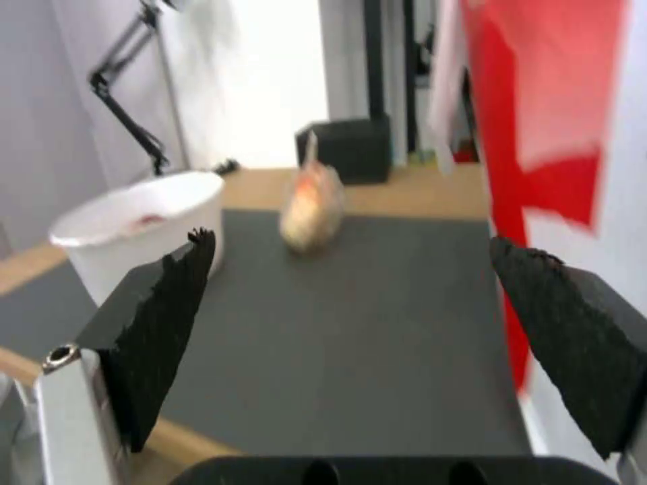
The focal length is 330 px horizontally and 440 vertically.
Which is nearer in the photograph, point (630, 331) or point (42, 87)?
point (630, 331)

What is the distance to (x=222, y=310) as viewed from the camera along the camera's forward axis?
1.456ft

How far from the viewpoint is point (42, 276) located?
1.943ft

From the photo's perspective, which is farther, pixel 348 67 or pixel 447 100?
pixel 348 67

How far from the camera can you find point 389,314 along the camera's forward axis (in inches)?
15.07

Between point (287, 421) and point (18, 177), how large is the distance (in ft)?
3.60

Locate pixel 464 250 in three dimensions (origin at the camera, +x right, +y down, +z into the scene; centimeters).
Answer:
(20.0, 0.8, 46.7)

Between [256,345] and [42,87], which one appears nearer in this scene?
[256,345]

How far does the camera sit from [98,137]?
3.892 ft

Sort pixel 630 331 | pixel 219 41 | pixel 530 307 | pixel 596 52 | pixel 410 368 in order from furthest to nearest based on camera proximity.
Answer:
pixel 219 41, pixel 410 368, pixel 596 52, pixel 530 307, pixel 630 331

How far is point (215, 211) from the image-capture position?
1.561 ft

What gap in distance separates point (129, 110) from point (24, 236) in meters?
0.41

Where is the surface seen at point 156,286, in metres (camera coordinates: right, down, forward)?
(-0.046, 0.009, 0.090)

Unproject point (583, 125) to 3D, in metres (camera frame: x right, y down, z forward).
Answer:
(0.130, -0.044, 0.163)

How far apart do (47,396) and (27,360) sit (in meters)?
0.48

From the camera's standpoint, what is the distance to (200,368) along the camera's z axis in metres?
0.36

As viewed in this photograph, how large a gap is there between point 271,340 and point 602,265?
1.006ft

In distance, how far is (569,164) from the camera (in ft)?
0.56

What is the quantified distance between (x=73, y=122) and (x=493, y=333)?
134.3 centimetres

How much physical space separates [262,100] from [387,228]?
0.56 meters

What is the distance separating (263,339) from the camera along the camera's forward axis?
38.4 cm

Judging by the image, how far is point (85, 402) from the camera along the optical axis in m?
0.06

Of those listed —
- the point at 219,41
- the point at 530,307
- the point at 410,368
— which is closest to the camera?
the point at 530,307
